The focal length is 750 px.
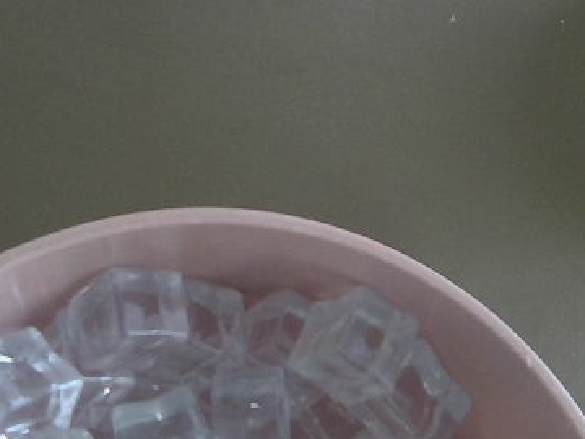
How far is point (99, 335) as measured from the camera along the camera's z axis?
0.187 m

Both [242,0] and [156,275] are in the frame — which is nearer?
[156,275]

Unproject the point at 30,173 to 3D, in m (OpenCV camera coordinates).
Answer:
(-0.090, -0.016, 0.254)

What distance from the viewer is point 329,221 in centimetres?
27.3

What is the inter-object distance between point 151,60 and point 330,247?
0.129 metres

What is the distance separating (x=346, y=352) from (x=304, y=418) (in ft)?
0.082

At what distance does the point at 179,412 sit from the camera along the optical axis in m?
0.198

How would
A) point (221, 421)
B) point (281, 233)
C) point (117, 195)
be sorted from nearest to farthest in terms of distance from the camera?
point (281, 233), point (221, 421), point (117, 195)

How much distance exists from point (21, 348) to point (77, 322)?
1.4 centimetres

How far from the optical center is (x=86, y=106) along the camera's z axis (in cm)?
26.1

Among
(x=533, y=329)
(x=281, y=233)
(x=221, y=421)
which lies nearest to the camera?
(x=281, y=233)

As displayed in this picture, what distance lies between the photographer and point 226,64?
27.4 cm

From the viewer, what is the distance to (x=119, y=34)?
267 mm

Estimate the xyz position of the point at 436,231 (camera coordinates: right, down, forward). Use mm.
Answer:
(53, 4, 281)

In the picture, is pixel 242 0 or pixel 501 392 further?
pixel 242 0

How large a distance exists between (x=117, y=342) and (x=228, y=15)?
0.460 feet

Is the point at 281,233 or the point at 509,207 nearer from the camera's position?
the point at 281,233

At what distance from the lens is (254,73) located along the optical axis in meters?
0.276

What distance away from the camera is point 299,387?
0.202m

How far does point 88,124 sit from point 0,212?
42mm

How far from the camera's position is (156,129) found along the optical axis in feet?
0.871

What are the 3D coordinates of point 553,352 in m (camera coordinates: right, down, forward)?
(0.096, 0.049, 0.284)
